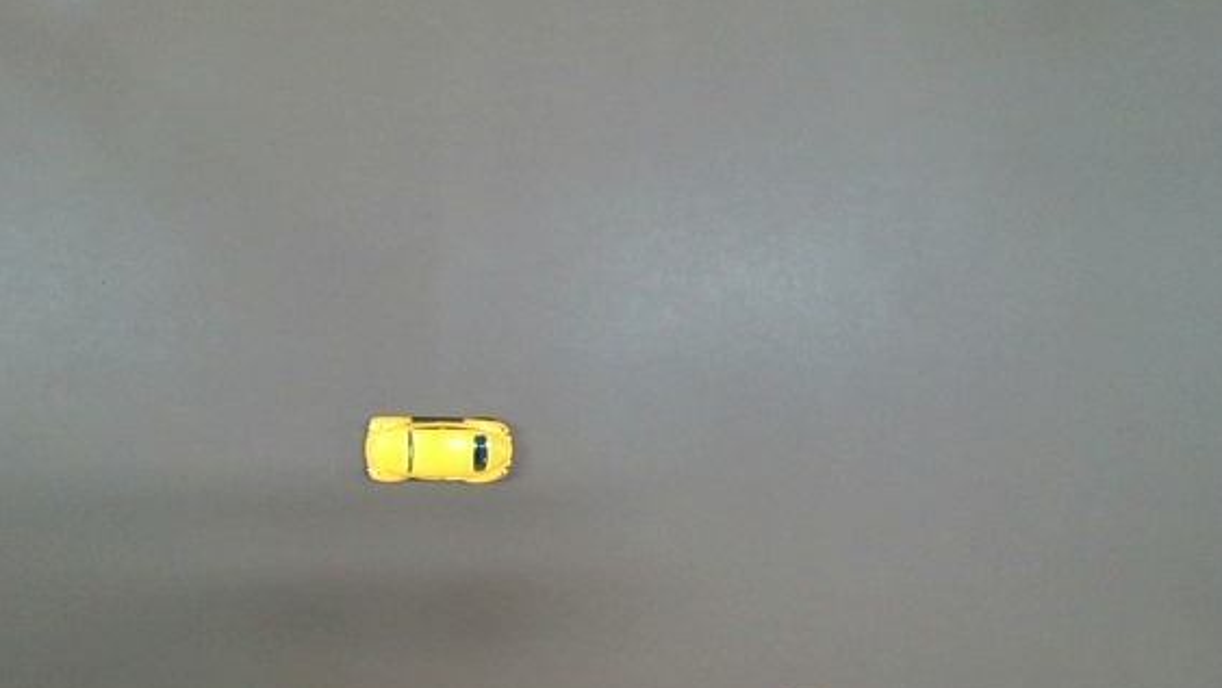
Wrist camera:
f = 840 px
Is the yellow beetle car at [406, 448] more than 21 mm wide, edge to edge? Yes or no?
Yes.
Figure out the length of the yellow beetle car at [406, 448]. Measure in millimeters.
Best guess, 102 mm.
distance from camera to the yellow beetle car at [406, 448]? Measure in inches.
The camera is 23.0 in from the yellow beetle car at [406, 448].
